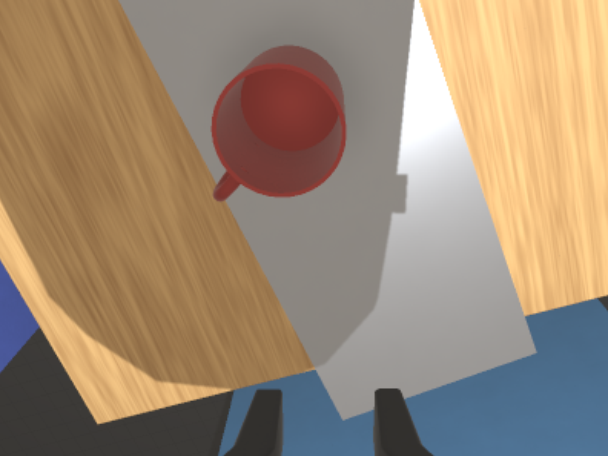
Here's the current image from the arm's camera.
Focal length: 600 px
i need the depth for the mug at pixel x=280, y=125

About 50.2 centimetres from the camera.

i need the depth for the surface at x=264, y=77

About 48.9 centimetres from the camera.

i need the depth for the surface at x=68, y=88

About 50.5 centimetres from the camera.

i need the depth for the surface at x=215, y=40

About 48.5 centimetres from the camera.

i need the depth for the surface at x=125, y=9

About 48.1 centimetres from the camera.

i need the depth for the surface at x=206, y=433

About 159.6 centimetres from the camera.

